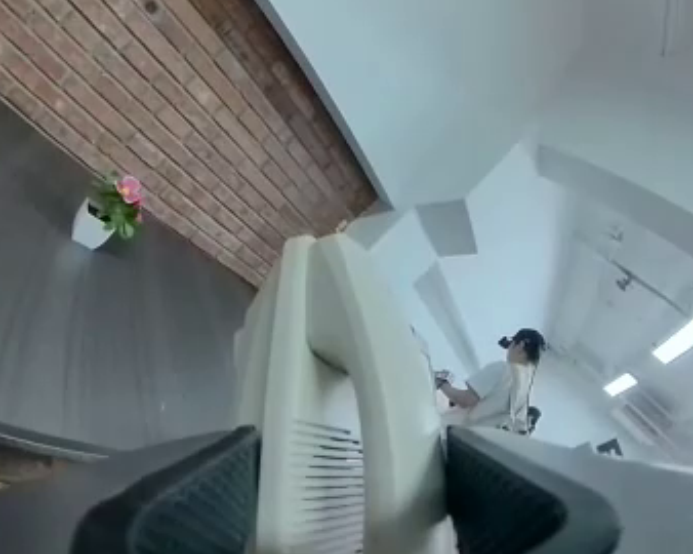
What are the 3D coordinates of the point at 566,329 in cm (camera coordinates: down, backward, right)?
(83.5, -427.4, 349.5)

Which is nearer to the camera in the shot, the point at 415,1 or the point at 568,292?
the point at 415,1

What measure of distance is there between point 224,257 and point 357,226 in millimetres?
571

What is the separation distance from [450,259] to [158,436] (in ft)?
5.136

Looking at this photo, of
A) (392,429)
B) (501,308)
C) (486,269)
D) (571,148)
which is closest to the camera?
(392,429)

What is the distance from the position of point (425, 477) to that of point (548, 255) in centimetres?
315.8

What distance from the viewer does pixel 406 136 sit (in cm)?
108.9

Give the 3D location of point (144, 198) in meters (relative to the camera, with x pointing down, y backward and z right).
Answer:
(-0.247, -0.852, -0.630)

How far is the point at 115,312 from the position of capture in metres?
0.456

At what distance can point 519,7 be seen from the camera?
966mm

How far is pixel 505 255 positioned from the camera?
2.036 meters

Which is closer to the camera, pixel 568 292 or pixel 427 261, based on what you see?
pixel 427 261

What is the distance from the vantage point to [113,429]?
0.300 meters

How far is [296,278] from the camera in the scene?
0.110 m

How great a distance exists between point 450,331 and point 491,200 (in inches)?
64.08

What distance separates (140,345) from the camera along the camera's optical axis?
1.486 feet

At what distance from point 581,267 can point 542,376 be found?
2.809 meters

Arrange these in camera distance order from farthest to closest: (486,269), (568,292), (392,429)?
1. (568,292)
2. (486,269)
3. (392,429)

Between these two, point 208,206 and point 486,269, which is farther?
point 486,269

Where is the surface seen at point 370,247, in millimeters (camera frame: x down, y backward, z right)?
(-121, -1249, 96)

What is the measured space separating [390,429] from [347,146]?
3.914ft

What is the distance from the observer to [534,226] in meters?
2.075

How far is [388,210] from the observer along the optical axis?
4.257ft
